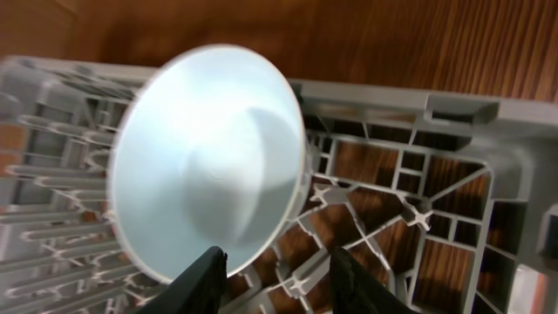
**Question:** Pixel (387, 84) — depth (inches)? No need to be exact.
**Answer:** 10 inches

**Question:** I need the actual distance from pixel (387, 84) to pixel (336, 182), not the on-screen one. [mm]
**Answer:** 98 millimeters

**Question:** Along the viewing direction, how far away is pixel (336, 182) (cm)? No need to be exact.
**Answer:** 24 centimeters

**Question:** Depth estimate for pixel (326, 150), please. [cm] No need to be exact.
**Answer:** 25 centimeters

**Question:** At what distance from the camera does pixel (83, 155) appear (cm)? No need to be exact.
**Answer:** 37 centimeters

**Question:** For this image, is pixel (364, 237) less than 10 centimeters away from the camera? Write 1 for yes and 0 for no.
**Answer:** 0

